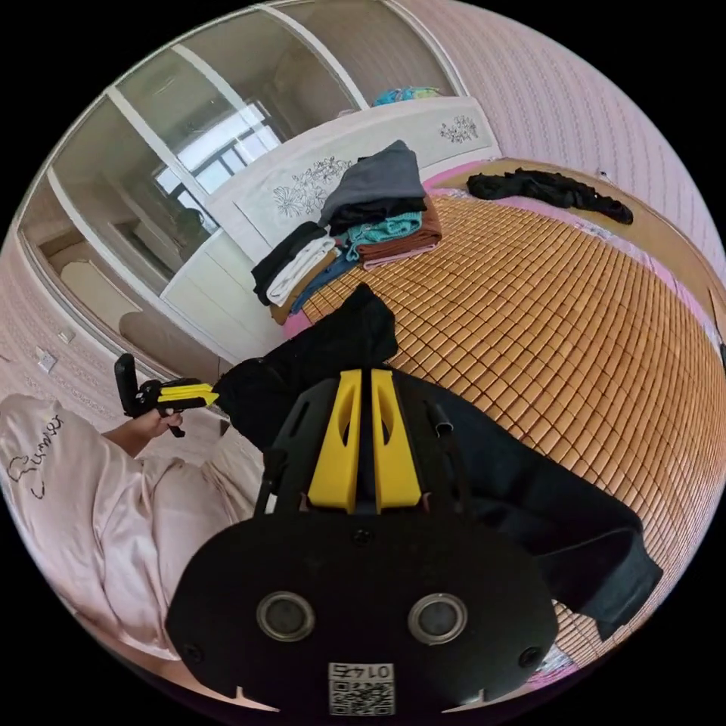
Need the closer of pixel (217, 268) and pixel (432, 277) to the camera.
Pretty sure it's pixel (432, 277).
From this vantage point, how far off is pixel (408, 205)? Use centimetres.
Looks like 41.6 centimeters.
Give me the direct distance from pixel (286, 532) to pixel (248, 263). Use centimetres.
About 114.2 centimeters apart.
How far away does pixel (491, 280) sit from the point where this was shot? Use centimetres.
About 38.1 centimeters from the camera.
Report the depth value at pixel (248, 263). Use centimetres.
Depth: 86.8 centimeters.
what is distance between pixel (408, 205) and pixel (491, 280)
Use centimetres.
26.8 centimeters or so.
